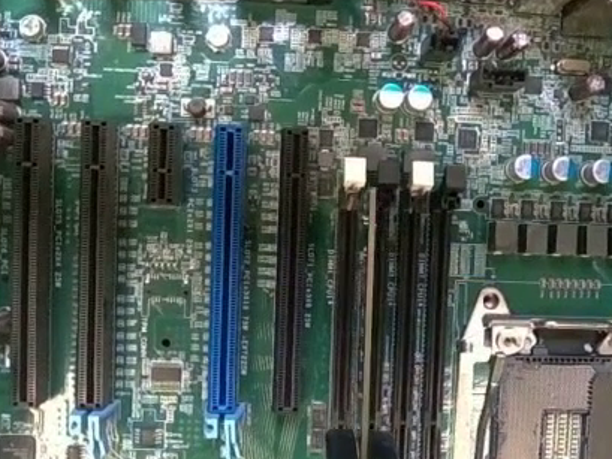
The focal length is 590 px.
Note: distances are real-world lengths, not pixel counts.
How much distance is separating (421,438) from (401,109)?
0.110 meters

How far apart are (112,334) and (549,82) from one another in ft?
0.549

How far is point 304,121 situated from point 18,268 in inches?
3.96

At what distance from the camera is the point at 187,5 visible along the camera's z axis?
7.67 inches

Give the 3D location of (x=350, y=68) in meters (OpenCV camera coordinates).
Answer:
(0.015, -0.053, 0.197)

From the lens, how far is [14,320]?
181mm

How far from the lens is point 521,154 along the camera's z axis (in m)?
0.197

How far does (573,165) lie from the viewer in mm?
195

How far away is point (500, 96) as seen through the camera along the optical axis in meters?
0.199

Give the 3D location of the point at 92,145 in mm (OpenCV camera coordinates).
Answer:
(-65, -25, 183)

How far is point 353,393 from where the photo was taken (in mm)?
192

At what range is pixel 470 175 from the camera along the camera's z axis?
0.198 metres

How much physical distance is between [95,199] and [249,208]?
1.89 inches

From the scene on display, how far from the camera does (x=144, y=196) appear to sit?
192 mm
